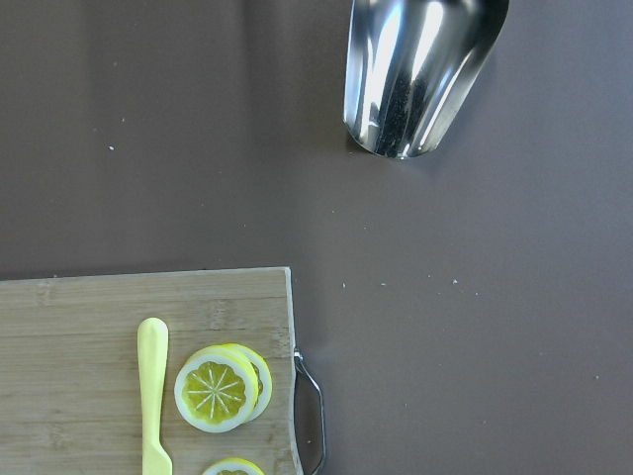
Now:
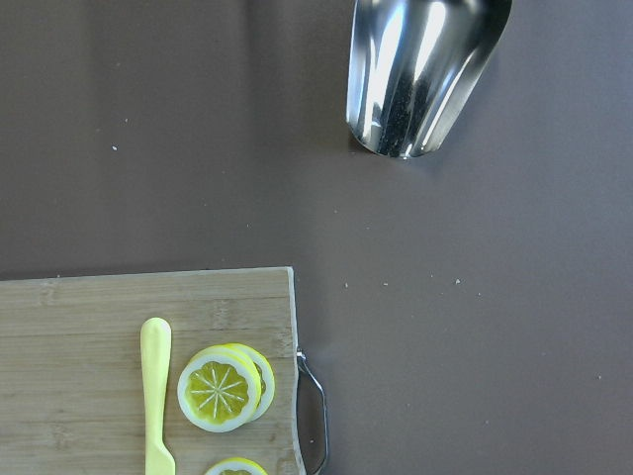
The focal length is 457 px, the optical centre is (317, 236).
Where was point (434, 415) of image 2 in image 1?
[432, 415]
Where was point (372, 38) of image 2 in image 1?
[369, 38]
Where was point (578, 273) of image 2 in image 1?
[575, 273]
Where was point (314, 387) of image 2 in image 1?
[311, 387]
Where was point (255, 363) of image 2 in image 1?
[252, 363]
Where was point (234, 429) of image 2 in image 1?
[232, 430]
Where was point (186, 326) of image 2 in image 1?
[183, 326]
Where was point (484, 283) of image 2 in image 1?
[481, 283]
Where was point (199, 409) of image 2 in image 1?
[196, 409]
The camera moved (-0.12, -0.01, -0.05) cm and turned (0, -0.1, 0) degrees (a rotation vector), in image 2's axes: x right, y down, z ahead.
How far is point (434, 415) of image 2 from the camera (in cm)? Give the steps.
In image 1: (432, 415)
Lens distortion: small
With the camera's turn undone = (432, 415) rotated by (0, 0.1, 0) degrees = (433, 415)
Disparity in x = 433 - 434 = -1 px, too small to triangulate
Depth ~ 34.2 cm
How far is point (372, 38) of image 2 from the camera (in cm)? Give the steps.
In image 1: (369, 38)
Lens distortion: small
With the camera's turn undone = (369, 38) rotated by (0, 0.1, 0) degrees = (370, 38)
Disparity in x = 370 - 372 = -2 px, too small to triangulate
Depth ~ 30.5 cm
